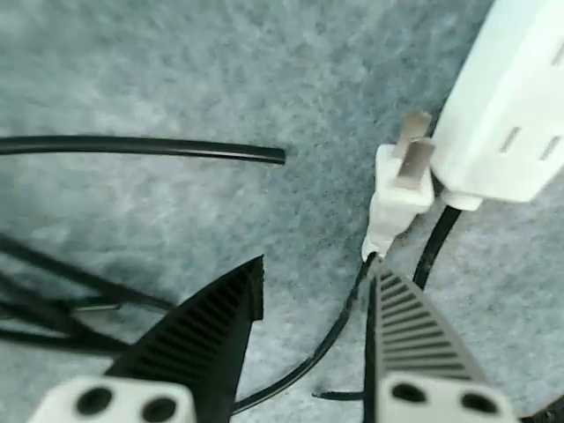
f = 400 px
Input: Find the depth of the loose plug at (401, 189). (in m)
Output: 0.107 m or so.
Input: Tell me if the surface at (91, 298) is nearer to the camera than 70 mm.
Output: Nope.
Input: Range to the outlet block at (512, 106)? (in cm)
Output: Maybe 9.0 cm.
